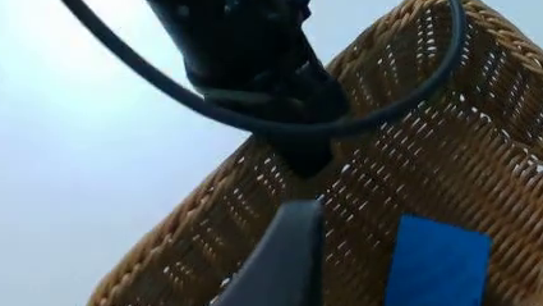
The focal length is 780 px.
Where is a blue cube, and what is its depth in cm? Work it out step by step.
Location: (435, 292)
Opposite edges: (391, 269), (485, 282)
Span in the image = √((485 - 391)² + (282 - 269)²) = 95 px
Real span ≈ 4.7 cm
Depth = focal length · real span / span in the image = 780 · 4.7 / 95 = 38.6 cm
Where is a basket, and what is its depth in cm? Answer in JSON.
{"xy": [519, 158], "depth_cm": 52.3}
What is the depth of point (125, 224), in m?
0.517
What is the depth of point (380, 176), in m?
0.521
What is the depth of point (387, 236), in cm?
50.0
